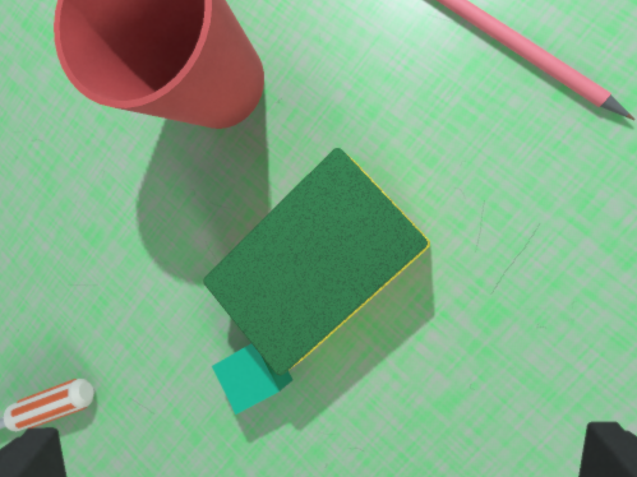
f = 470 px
> Estimate the distance between the camera and the pen located at [534, 54].
219 mm
> Estimate the distance between the camera and the block located at [248, 378].
239 mm
> Estimate the distance between the camera and the spot at pixel [374, 148].
245 mm
